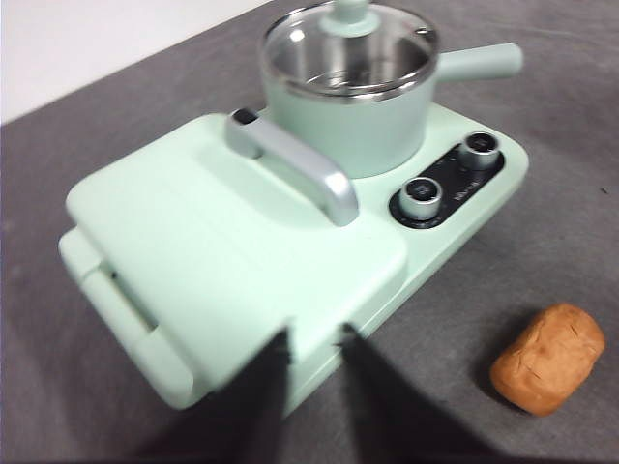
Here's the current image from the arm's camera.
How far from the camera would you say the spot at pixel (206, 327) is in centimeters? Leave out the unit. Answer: 28.3
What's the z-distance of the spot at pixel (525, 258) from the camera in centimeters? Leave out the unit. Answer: 40.6
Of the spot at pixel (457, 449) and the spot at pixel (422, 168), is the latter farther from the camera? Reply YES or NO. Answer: YES.
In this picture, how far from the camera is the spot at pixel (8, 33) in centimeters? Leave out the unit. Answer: 54.7
